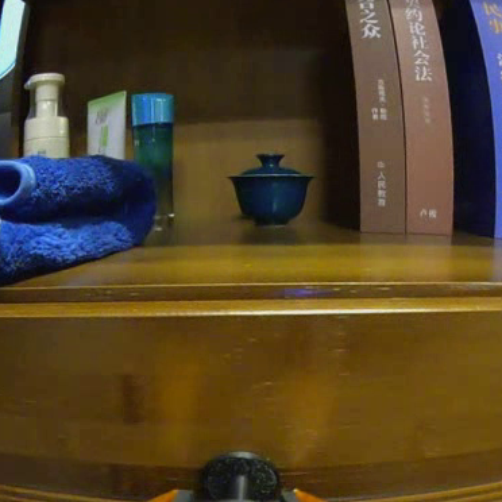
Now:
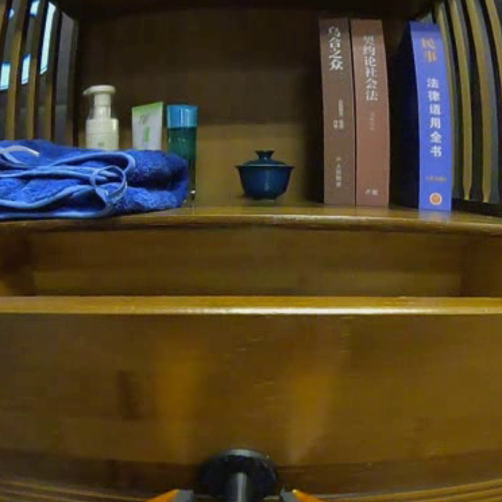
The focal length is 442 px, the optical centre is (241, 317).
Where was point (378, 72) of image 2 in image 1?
[429, 42]
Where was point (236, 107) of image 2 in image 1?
[230, 97]
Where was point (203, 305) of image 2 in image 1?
moved
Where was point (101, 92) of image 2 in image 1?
[45, 82]
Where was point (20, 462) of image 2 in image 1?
moved
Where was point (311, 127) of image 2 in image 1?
[331, 124]
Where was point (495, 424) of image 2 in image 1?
moved
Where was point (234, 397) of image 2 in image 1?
moved
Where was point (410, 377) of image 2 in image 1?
moved
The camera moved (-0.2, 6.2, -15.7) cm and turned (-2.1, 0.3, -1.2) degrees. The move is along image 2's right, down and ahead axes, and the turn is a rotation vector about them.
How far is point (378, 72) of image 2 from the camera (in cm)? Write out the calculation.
In image 1: (429, 42)
Lens distortion: too large to triangulate
Estimated depth: about 40.4 cm
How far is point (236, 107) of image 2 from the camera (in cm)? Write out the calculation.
In image 1: (230, 97)
Lens distortion: too large to triangulate
Estimated depth: about 56.8 cm
